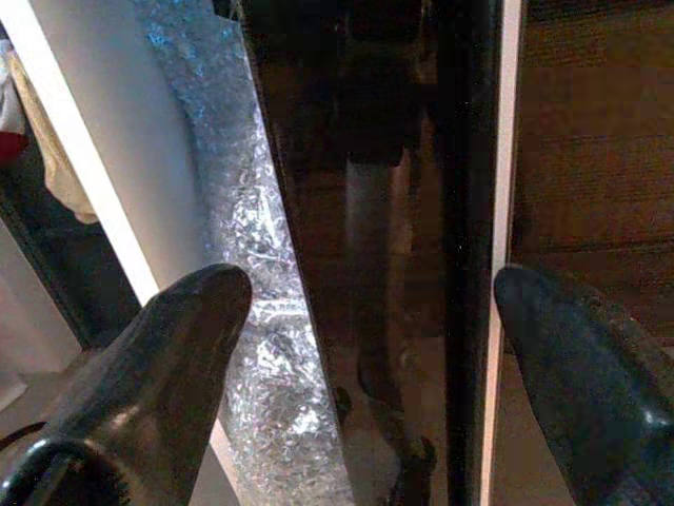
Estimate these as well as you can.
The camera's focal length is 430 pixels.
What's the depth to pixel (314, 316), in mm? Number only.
127

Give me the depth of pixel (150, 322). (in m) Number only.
0.069

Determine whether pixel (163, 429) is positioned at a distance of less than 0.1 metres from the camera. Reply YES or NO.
YES

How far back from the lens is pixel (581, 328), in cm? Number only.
6.9

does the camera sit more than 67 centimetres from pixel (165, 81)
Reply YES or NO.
NO

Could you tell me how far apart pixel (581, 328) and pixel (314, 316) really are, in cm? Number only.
7.5

